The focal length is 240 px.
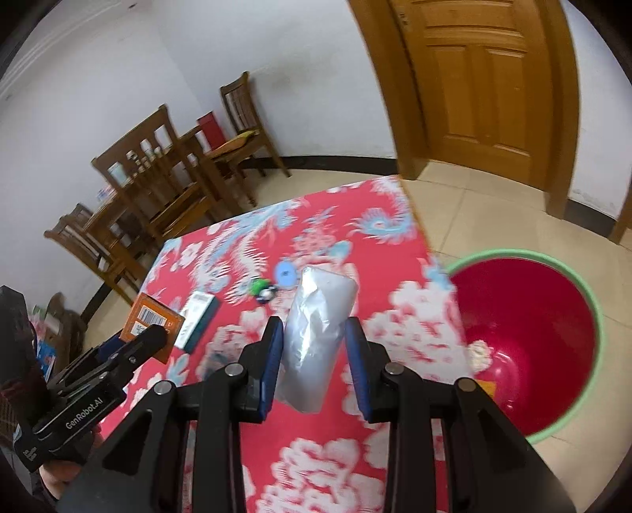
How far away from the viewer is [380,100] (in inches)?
40.32

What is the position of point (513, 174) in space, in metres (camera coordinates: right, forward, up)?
(1.114, 0.950, 0.490)

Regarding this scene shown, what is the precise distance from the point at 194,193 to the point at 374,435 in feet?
4.103

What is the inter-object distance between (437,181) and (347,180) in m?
0.580

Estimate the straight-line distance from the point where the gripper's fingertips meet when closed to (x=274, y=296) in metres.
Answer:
0.179

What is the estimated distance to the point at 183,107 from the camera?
6.370ft

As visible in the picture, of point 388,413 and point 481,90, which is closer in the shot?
point 388,413

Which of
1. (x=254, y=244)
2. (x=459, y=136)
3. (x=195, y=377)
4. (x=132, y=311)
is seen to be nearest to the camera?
(x=132, y=311)

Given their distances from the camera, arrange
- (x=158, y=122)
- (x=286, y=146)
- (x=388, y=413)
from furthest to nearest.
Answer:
(x=286, y=146), (x=158, y=122), (x=388, y=413)

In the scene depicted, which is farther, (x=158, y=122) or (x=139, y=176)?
(x=139, y=176)

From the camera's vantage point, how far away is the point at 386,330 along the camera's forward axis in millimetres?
219

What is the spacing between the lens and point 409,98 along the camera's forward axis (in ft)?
3.313

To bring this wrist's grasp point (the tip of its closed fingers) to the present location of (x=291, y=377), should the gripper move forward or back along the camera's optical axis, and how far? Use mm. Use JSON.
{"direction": "back", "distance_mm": 23}

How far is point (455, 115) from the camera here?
39.37 inches

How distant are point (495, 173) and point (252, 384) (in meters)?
1.555

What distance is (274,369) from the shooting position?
0.087 metres

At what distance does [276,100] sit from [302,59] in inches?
16.66

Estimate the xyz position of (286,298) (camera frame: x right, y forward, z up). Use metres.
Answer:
(-0.033, 0.291, -0.045)

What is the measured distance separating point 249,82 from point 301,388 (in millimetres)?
1966

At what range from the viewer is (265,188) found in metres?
1.873

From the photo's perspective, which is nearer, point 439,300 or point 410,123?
point 439,300

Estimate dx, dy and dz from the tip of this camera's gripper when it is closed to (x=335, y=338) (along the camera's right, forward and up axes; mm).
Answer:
(9, -17, -1)

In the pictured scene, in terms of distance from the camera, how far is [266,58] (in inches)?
45.62

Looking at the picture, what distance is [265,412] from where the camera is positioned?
0.215ft

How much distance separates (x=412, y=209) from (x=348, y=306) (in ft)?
0.815

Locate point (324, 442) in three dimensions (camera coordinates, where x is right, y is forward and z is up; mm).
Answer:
(9, 165, -154)

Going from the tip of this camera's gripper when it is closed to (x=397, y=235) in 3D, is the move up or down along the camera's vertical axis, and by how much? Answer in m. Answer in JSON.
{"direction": "up", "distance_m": 0.069}
